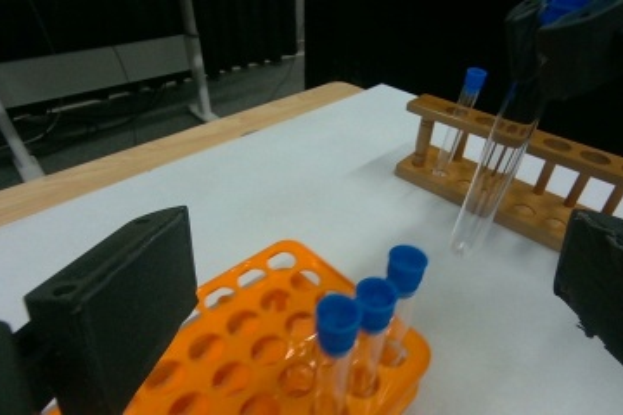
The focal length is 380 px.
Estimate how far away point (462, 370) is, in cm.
24.1
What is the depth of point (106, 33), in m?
1.689
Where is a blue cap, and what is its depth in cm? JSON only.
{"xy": [338, 308], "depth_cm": 13.1}
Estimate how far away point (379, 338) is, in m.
0.150
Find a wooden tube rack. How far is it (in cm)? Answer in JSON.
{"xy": [533, 211], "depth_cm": 35.5}
